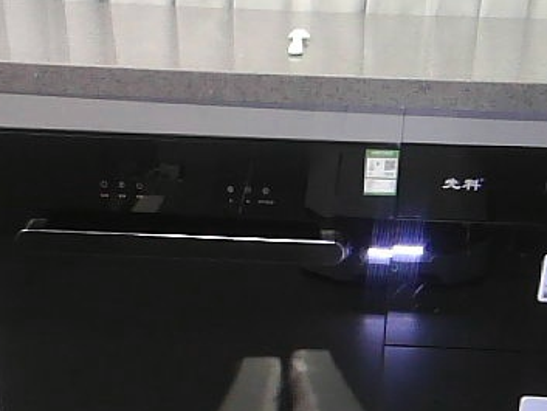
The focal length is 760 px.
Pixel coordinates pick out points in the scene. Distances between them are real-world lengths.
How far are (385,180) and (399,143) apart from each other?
0.053 meters

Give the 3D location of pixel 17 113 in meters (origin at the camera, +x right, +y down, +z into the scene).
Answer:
(-0.335, -0.119, 1.021)

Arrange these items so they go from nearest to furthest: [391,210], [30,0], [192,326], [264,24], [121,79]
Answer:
[121,79]
[391,210]
[192,326]
[264,24]
[30,0]

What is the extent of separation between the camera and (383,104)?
95.7 centimetres

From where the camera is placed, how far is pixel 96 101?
38.45 inches

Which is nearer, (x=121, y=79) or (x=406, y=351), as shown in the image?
(x=121, y=79)

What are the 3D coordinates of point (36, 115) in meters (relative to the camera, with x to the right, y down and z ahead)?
(-0.311, -0.118, 1.021)

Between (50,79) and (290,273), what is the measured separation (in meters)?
0.404

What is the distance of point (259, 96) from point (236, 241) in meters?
0.205

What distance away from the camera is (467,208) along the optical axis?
3.305 feet

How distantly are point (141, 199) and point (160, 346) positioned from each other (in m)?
0.230

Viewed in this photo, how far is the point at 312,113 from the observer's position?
96.9 cm

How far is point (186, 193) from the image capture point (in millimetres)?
1018

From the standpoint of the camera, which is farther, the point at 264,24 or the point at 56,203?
the point at 264,24

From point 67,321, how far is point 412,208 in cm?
51.7

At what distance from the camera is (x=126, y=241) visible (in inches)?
41.32

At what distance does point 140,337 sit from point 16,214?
243 mm

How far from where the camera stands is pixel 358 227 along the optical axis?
103.1 centimetres

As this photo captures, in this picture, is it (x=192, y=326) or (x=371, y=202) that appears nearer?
(x=371, y=202)

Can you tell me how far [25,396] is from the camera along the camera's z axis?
3.871 feet

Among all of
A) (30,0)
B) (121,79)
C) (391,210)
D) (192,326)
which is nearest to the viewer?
(121,79)

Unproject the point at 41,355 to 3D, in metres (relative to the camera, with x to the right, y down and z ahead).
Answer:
(-0.344, 0.223, 1.152)

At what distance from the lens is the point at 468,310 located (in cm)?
107.2
